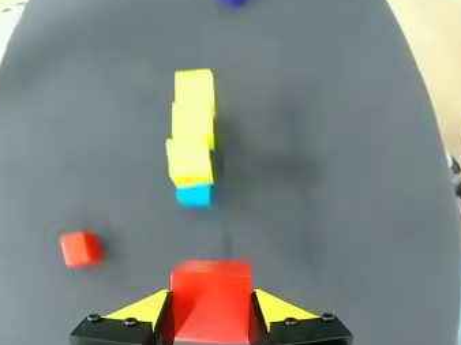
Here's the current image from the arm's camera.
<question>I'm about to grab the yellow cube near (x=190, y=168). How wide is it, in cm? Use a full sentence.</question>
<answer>The physical width of the yellow cube near (x=190, y=168) comes out to 3.0 cm.</answer>
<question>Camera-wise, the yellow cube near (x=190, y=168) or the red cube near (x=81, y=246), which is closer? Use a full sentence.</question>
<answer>Of the red cube near (x=81, y=246) and the yellow cube near (x=190, y=168), the one nearer the lens is the yellow cube.</answer>
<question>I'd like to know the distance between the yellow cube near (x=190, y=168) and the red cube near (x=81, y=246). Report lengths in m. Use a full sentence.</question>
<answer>The distance from the yellow cube near (x=190, y=168) to the red cube near (x=81, y=246) is 0.146 m.</answer>
